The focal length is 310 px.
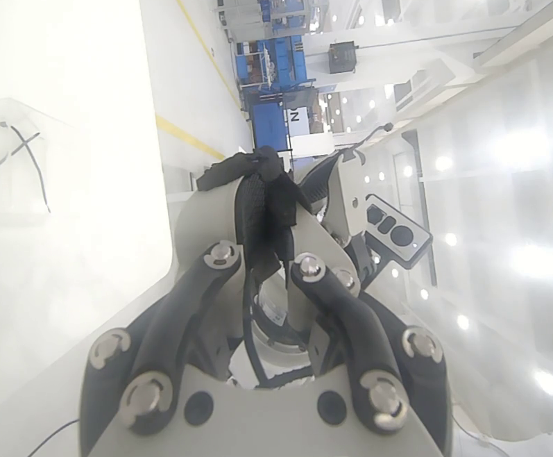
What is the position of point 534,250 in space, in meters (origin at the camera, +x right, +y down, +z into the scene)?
(3.500, 0.249, 4.313)

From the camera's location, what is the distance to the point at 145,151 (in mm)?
535

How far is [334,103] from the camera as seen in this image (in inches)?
271.70

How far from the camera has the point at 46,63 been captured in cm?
31.3

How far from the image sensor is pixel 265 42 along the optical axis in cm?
534.6

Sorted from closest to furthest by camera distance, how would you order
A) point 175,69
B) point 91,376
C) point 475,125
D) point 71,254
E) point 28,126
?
point 91,376, point 28,126, point 71,254, point 175,69, point 475,125

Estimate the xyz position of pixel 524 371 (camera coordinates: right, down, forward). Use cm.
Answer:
(349.3, 194.9, 471.3)

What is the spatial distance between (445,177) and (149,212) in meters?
6.148

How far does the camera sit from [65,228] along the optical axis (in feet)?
1.111

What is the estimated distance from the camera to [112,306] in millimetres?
421

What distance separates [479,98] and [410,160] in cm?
188.6

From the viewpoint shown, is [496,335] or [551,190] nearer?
[551,190]

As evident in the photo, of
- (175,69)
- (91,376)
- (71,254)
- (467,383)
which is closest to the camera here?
(91,376)

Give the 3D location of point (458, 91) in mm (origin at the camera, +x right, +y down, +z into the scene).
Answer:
(3210, -2451, 5204)

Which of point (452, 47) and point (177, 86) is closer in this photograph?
point (177, 86)

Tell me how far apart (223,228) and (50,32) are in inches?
14.96

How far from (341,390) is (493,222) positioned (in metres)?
5.804

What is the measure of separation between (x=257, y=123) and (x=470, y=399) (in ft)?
20.585

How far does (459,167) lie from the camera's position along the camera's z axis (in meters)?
5.293

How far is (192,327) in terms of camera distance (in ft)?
0.273

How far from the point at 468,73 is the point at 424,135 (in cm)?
134.7

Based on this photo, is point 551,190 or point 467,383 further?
point 467,383

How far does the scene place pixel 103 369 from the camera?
7.7 cm
